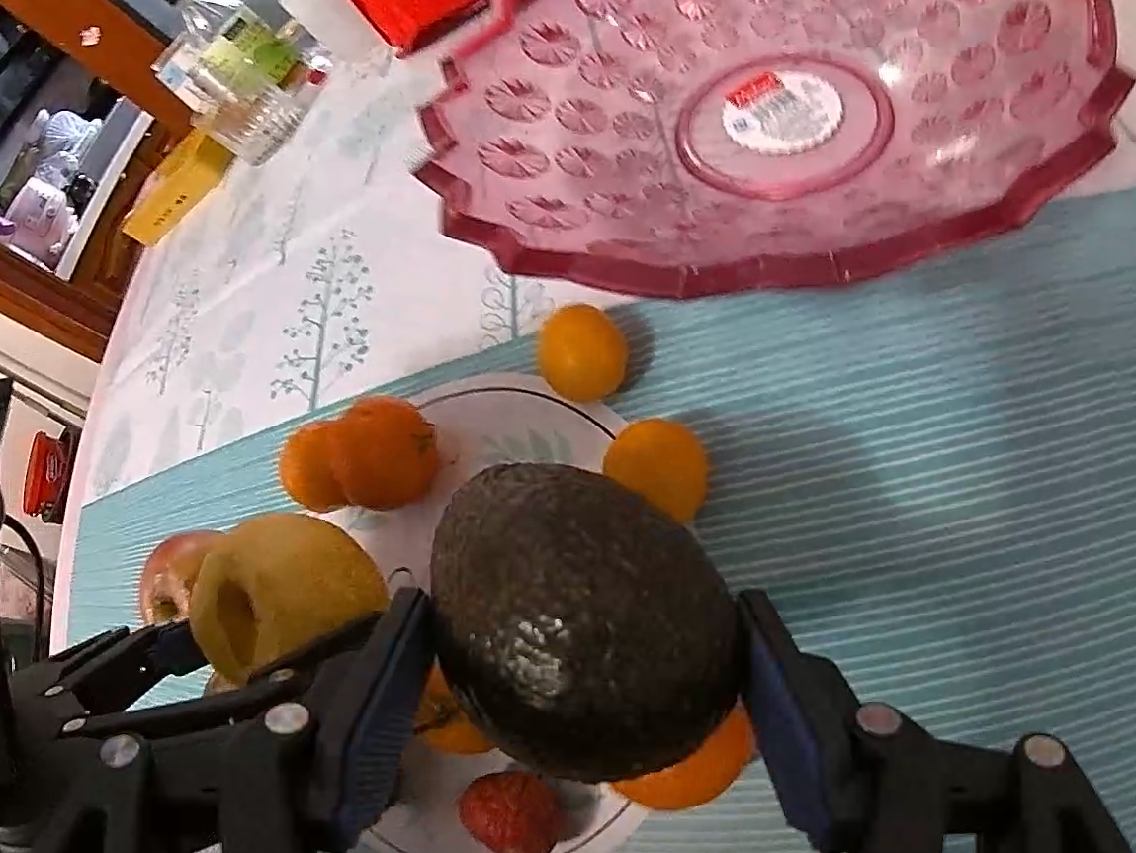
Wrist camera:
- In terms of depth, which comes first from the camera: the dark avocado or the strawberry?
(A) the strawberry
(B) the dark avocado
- B
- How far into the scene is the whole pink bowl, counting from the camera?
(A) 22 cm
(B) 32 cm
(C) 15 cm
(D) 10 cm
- D
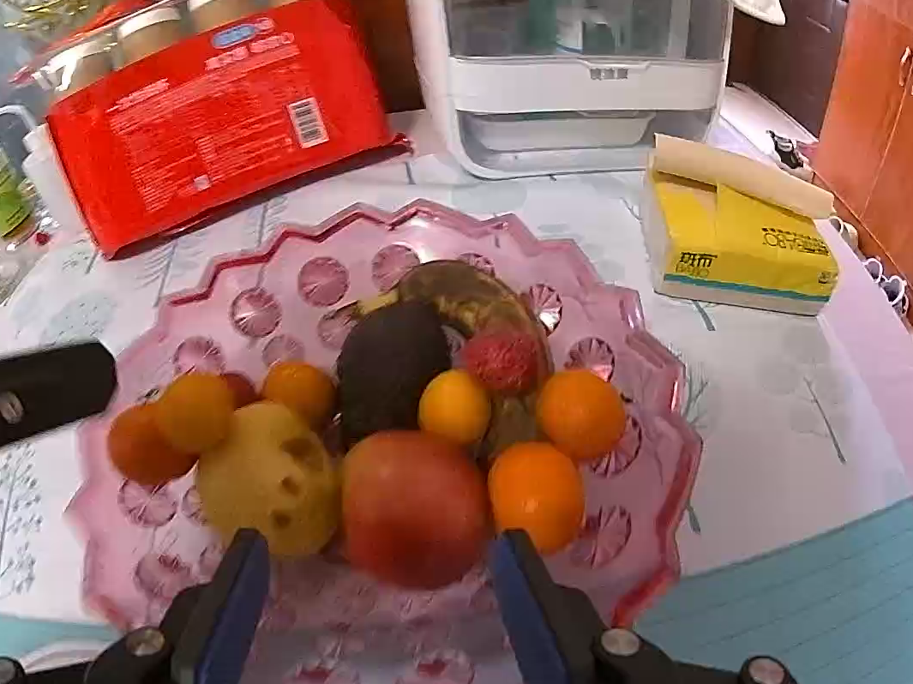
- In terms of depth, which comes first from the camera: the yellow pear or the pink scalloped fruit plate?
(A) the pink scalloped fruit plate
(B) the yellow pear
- B
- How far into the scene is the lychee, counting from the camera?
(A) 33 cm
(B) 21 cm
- B
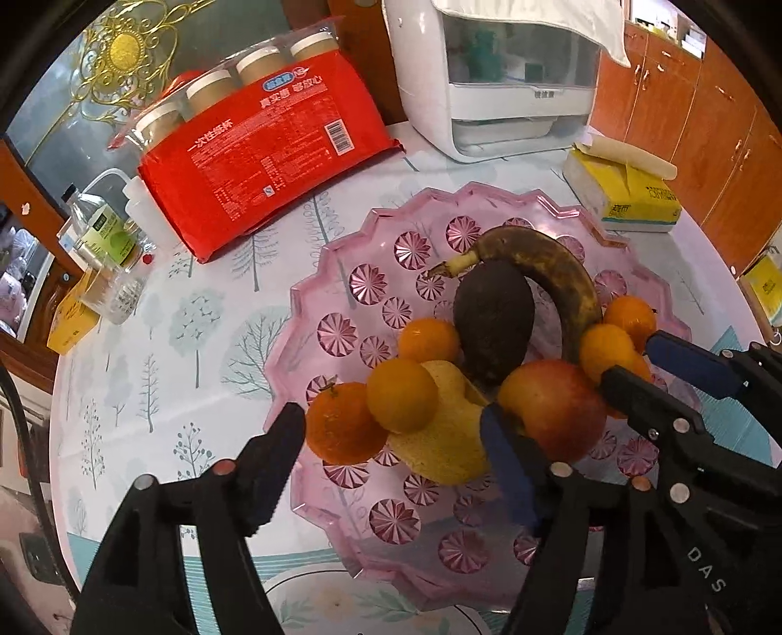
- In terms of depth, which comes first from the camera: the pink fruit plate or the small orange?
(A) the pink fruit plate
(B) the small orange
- B
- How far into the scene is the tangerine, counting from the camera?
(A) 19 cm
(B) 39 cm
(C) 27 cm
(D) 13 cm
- D
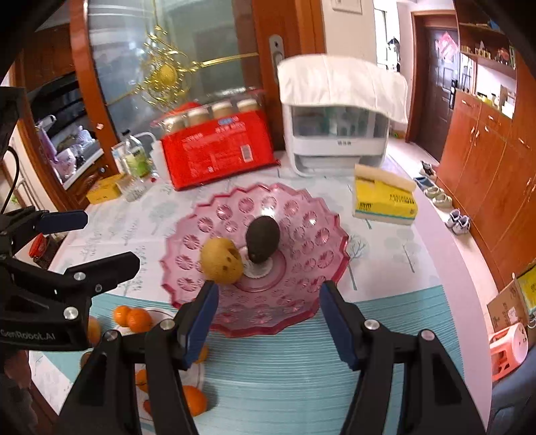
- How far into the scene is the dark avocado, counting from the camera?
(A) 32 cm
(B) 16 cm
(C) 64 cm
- A
